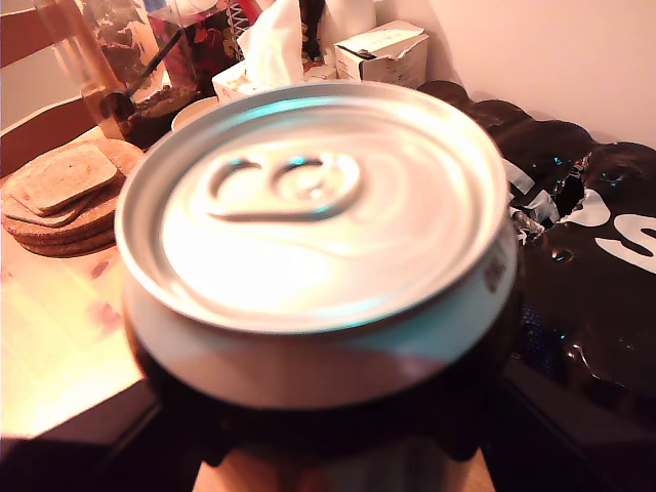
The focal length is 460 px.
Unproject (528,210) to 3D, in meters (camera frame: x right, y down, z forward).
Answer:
(0.168, -0.033, 0.404)

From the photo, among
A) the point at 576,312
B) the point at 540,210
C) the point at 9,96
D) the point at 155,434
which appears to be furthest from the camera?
the point at 9,96

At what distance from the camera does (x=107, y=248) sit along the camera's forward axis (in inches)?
21.16

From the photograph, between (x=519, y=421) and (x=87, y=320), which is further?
(x=87, y=320)

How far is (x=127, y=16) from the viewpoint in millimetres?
978

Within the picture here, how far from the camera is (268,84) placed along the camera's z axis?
511mm

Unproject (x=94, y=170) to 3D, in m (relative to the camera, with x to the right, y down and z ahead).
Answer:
(-0.287, -0.093, 0.557)

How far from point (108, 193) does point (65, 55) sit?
291 mm

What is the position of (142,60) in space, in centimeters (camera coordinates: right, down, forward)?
(-29.0, -28.3, 70.4)

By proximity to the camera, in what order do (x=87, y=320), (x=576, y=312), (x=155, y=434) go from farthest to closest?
1. (x=87, y=320)
2. (x=576, y=312)
3. (x=155, y=434)

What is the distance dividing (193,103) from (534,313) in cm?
57.8

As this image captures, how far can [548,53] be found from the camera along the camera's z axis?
1.478 feet

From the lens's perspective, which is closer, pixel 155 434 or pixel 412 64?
pixel 155 434

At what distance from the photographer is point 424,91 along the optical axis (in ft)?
1.622

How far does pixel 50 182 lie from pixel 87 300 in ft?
0.529

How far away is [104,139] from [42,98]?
0.239 m

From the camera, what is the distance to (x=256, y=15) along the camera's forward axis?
1.787ft

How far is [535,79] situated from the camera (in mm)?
473

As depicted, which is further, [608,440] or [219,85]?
[219,85]

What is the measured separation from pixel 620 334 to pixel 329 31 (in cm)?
43.0

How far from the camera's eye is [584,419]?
8.4 cm

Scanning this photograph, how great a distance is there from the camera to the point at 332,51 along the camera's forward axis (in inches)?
21.06

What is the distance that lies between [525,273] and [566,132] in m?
0.181
